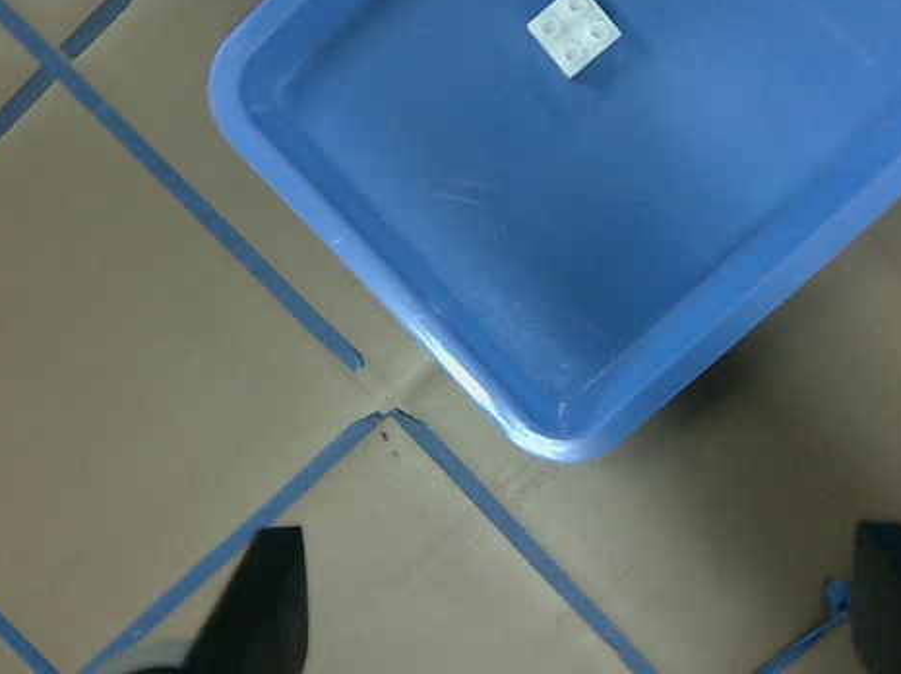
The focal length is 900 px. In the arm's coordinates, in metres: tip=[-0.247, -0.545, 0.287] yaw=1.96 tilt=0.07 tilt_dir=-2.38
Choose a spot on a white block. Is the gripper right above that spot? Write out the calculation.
White block: at (572, 30)
Going straight down, the gripper lands at: (559, 299)
Error right in the picture: about 0.008 m
Error up in the picture: about 0.131 m
Picture right, in the arm's axes = (cos(yaw), sin(yaw)) = (cos(1.96), sin(1.96)) = (-0.379, 0.925)
Picture up, in the arm's axes = (-sin(yaw), cos(yaw)) = (-0.925, -0.379)
Move = error right * picture right + error up * picture up = 0.008 * (-0.379, 0.925) + 0.131 * (-0.925, -0.379) = (-0.124, -0.042) m
Goal = tip + move = (-0.247, -0.545) + (-0.124, -0.042) = (-0.371, -0.587) m
Length of the move = sqrt((-0.124)^2 + (-0.042)^2) = 0.131 m
Lined up (within 0.02 m)? 0.131 >= 0.02, so no
